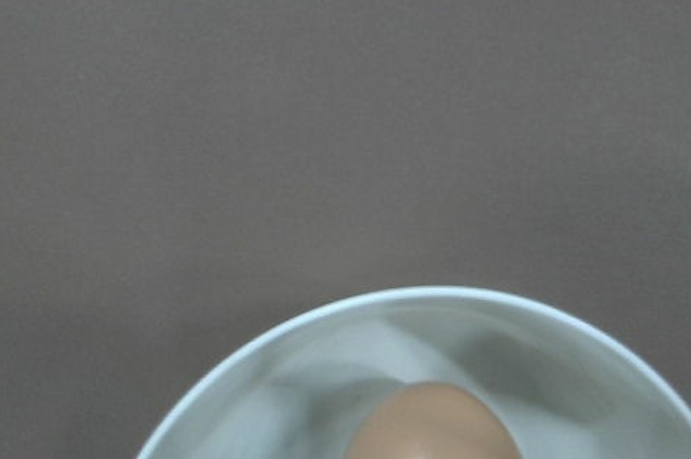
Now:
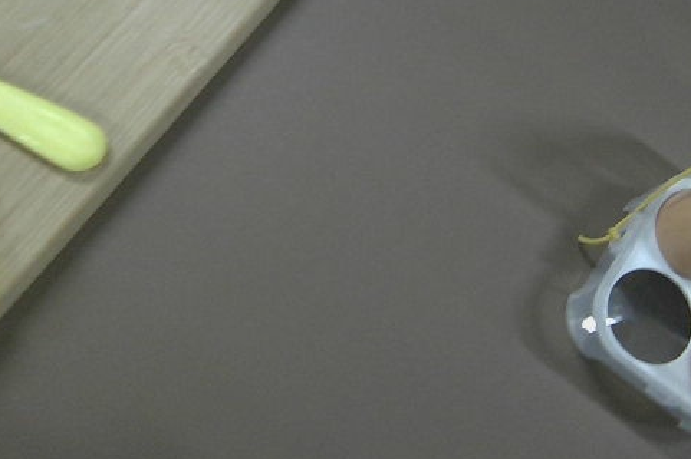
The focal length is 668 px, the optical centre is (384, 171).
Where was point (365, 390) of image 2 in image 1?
out of view
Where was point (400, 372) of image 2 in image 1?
out of view
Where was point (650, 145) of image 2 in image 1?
out of view
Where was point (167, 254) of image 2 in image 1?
out of view
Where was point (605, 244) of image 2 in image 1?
out of view
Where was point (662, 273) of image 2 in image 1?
out of view
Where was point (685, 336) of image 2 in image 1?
out of view
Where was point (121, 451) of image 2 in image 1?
out of view
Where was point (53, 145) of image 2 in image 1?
out of view
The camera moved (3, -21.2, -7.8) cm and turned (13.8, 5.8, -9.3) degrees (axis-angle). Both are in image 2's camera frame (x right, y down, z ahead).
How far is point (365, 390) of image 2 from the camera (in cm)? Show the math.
Same point in image 1: out of view, so can't triangulate
Estimated depth ≈ 28.9 cm
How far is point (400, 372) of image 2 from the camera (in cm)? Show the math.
Same point in image 1: out of view, so can't triangulate
Estimated depth ≈ 29.4 cm
